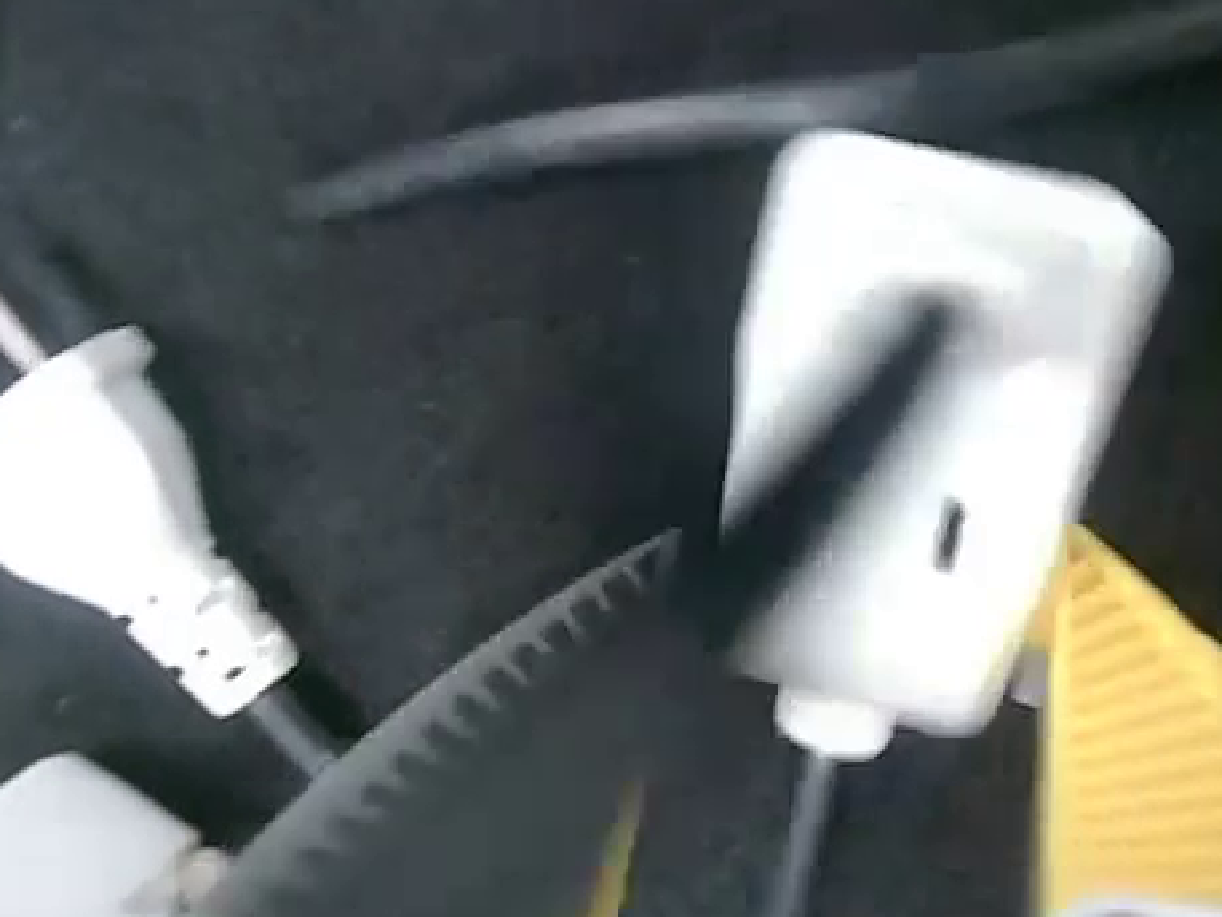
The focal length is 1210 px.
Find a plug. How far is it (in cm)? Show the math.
Position in the image: (60, 450)
Edge pixels: (28, 582), (158, 396)
Apparent span = sqrt((158 - 28)^2 + (582 - 396)^2) = 227 px
Physical span: about 2.1 cm
Distance from the camera = focal length * physical span / apparent span = 1210 * 2.1 / 227 = 11.2 cm
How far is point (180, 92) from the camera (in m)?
0.123
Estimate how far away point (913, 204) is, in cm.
10.1
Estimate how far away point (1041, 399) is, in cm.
10.2
